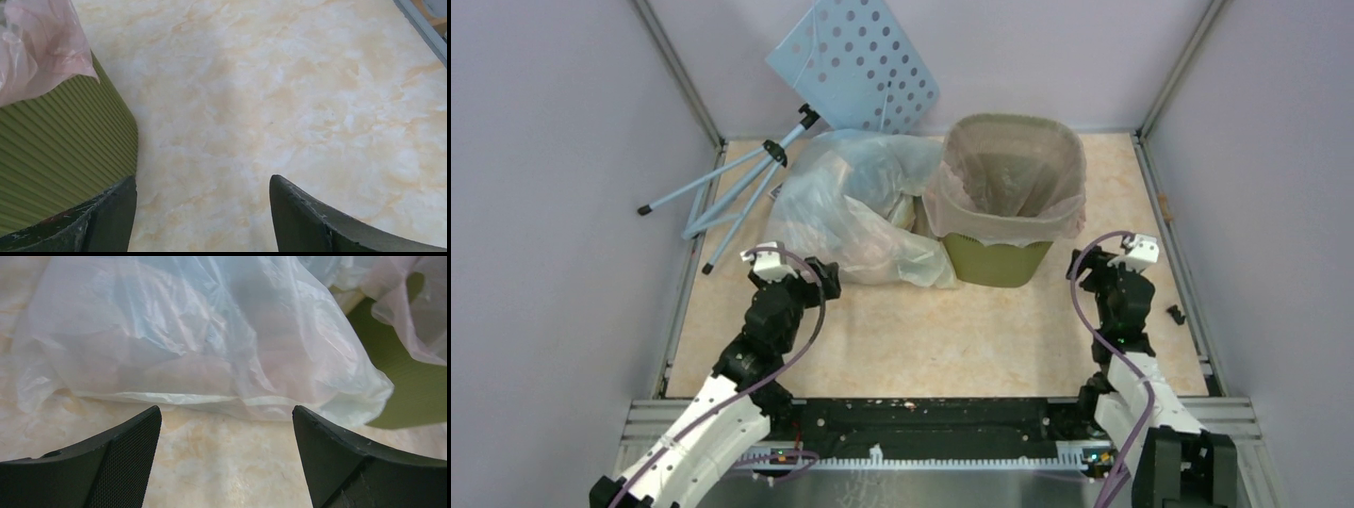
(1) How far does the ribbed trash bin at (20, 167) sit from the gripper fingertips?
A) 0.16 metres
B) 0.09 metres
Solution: B
